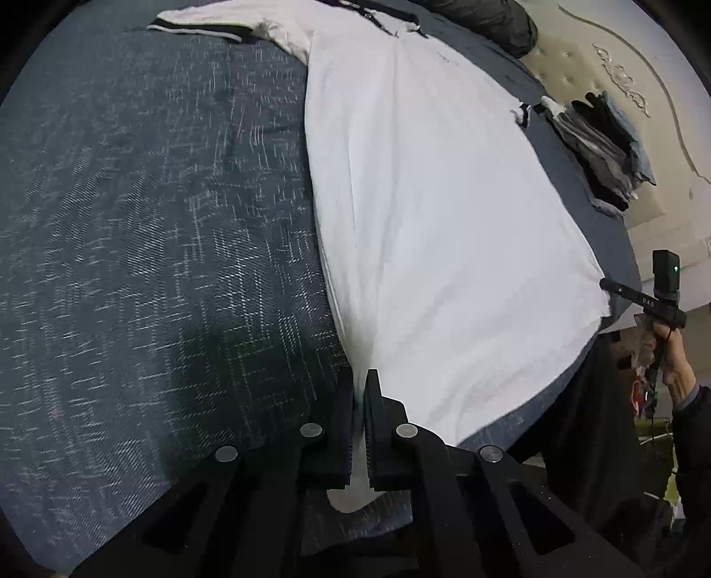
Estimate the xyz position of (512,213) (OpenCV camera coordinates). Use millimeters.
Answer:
(176, -102, 263)

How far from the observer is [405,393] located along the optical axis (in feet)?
0.523

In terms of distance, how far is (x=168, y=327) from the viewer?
0.358 ft

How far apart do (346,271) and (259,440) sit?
102mm

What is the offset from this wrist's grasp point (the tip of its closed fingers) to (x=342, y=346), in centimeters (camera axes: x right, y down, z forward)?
(-0.8, -1.2, 1.4)

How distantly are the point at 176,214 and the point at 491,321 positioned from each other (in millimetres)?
235

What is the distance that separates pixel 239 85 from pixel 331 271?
7.39 inches

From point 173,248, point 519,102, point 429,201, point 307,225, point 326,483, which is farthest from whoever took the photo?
point 519,102

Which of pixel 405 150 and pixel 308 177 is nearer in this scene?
pixel 308 177

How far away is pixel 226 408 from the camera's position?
112 mm

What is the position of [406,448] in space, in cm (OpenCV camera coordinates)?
(1.5, 4.5, 7.6)

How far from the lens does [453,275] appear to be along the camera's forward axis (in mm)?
196

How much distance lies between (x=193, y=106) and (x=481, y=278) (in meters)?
0.273

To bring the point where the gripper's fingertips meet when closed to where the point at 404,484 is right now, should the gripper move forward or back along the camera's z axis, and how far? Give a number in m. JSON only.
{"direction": "back", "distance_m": 0.061}

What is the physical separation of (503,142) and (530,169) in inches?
2.52

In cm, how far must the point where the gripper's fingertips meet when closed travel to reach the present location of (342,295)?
4.5

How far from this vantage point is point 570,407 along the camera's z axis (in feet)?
0.990

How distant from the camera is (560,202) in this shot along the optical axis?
1.167 ft

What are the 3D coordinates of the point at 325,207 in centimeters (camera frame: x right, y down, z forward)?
(-1.9, -5.8, 15.9)

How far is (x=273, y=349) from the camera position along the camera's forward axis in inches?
5.02

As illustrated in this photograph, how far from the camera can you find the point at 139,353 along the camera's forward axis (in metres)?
0.100

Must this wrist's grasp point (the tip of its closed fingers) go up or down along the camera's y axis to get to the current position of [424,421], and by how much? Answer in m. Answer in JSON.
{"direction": "down", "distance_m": 0.041}

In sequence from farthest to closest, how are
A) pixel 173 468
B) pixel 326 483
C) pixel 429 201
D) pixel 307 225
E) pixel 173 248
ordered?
pixel 429 201 → pixel 307 225 → pixel 173 248 → pixel 173 468 → pixel 326 483

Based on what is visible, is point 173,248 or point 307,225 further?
point 307,225

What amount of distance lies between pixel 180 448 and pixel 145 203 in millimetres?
135

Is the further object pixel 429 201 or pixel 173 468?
pixel 429 201

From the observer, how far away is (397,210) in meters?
0.188
